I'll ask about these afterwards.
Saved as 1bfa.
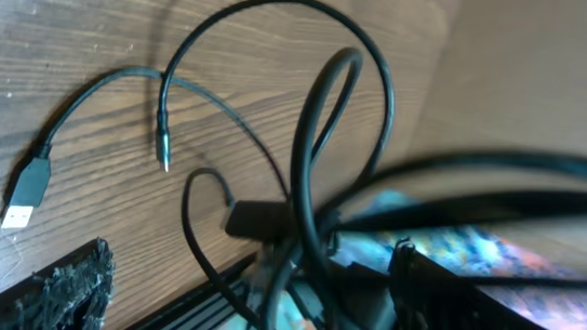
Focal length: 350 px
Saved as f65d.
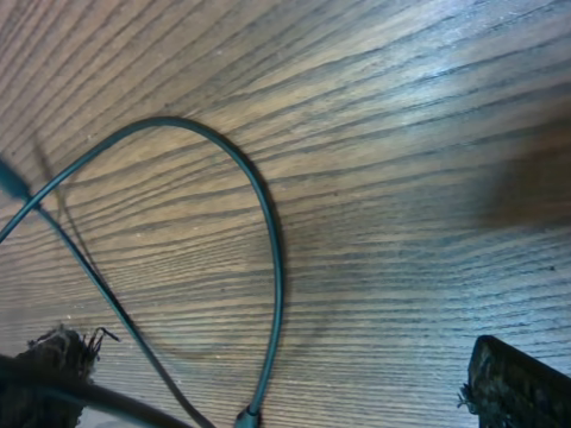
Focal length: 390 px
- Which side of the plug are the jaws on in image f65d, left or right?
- right
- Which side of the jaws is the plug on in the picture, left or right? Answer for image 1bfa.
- left
